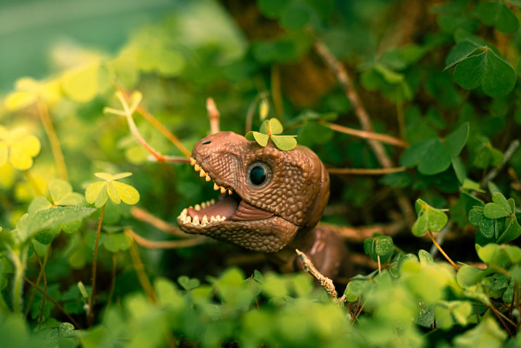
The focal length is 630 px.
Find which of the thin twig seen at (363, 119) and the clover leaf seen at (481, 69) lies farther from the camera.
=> Checking the thin twig seen at (363, 119) against the clover leaf seen at (481, 69), the farther from the camera turns out to be the thin twig.
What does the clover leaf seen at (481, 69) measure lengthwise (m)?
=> The longest side of the clover leaf seen at (481, 69) is approximately 0.018 m.
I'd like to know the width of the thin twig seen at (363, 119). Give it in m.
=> A grasp on the thin twig seen at (363, 119) requires a jaw opening of about 0.003 m.
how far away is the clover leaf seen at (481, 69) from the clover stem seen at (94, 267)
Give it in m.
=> The direct distance between the clover stem seen at (94, 267) and the clover leaf seen at (481, 69) works out to 0.107 m.
